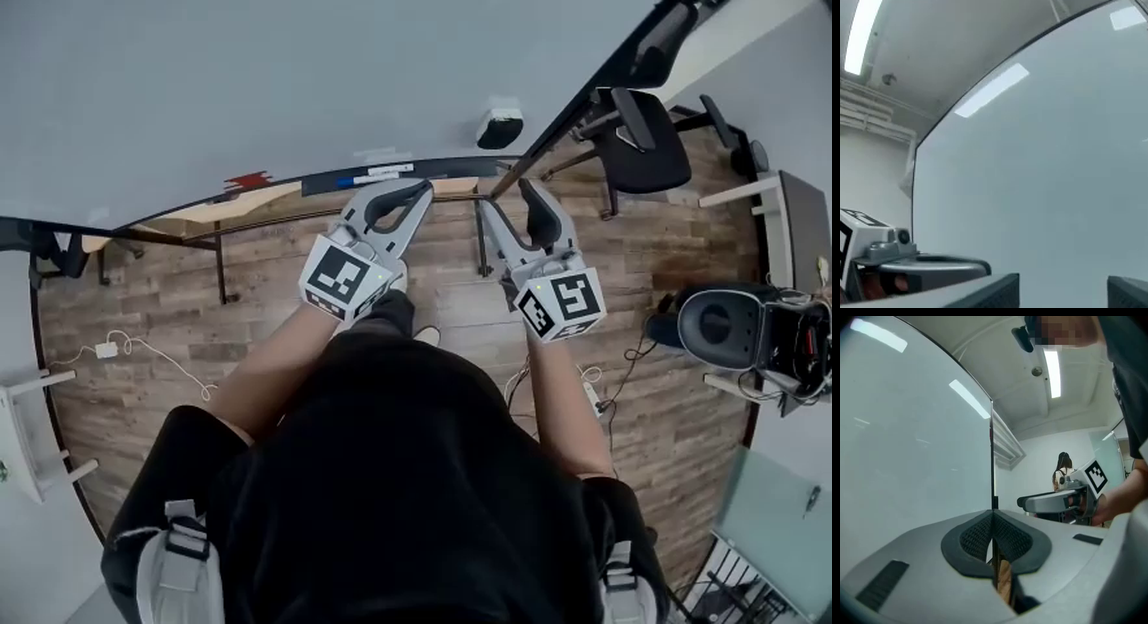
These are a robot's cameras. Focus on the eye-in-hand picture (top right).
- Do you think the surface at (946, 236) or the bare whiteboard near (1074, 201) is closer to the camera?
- The bare whiteboard near (1074, 201).
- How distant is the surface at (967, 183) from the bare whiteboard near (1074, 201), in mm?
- ~373 mm.
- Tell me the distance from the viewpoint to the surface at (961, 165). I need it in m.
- ~0.629 m.
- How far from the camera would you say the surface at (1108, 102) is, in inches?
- ~10.7 in.
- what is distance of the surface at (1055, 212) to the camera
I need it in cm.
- ~29.3 cm.
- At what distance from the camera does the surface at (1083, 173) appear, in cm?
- ~27.3 cm.
